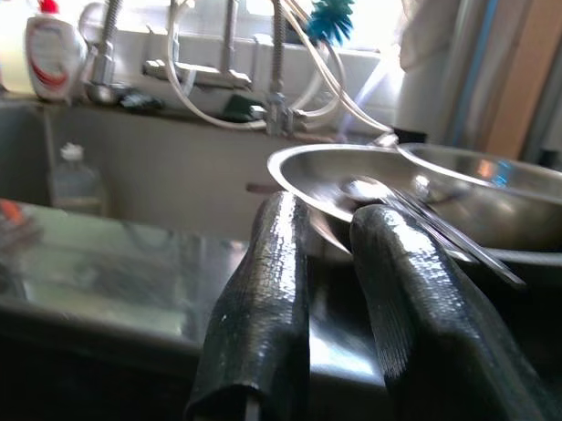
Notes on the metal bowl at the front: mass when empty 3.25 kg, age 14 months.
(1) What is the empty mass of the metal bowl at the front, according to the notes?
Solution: 3.25 kg
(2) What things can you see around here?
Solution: I can see a metal sink, large metal bowls, a metal utensil, bottles, hoses and a blue bristly brush, with black gripper fingers in front.
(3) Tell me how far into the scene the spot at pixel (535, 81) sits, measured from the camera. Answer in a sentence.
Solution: The z-distance from the camera to the spot at pixel (535, 81) is 13.6 inches.
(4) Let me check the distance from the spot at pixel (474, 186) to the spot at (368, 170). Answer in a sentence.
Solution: Going straight from the spot at pixel (474, 186) to the spot at (368, 170) covers 4.2 inches.
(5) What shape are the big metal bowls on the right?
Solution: They are round and open, with wide rims.
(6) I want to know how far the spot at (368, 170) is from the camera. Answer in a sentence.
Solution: Relative to the camera, the spot at (368, 170) sits at a depth of 11.7 inches.
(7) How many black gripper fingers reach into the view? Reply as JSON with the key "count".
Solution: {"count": 2}
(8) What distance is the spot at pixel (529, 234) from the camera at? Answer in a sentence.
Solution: The spot at pixel (529, 234) appears at a camera distance of 7.6 inches.
